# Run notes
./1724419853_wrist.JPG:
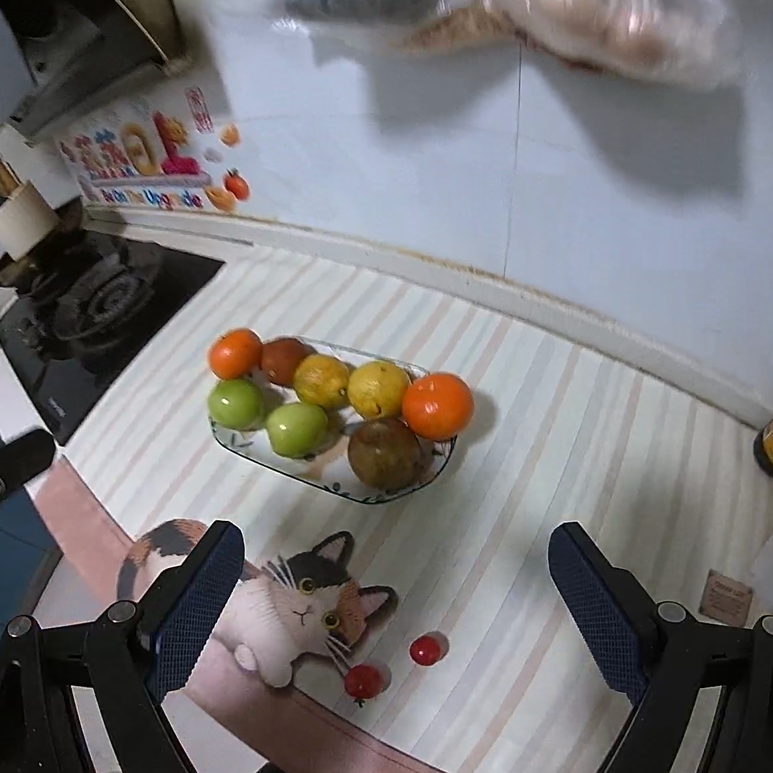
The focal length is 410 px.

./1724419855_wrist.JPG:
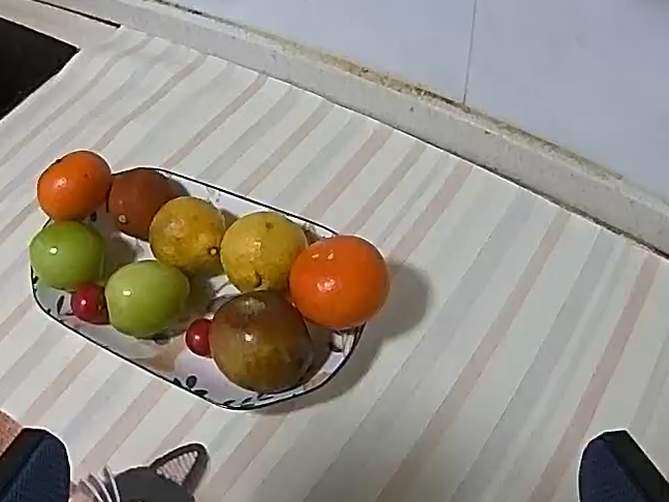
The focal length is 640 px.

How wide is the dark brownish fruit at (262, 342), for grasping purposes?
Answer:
2.4 inches
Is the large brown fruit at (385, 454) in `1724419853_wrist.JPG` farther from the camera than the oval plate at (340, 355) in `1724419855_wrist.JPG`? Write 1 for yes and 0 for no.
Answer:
0
